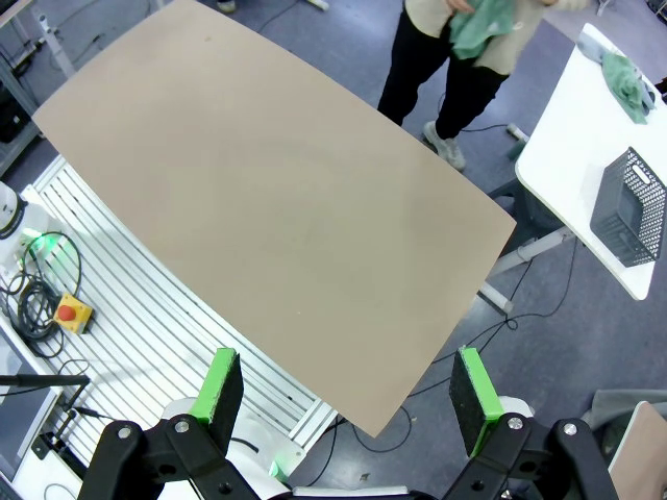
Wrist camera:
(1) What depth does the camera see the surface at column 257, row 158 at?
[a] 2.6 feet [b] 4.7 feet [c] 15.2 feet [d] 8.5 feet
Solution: [a] 2.6 feet
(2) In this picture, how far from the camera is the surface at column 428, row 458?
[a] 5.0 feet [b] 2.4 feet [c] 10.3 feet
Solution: [a] 5.0 feet
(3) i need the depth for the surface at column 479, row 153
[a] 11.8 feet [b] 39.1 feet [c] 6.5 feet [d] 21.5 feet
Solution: [c] 6.5 feet
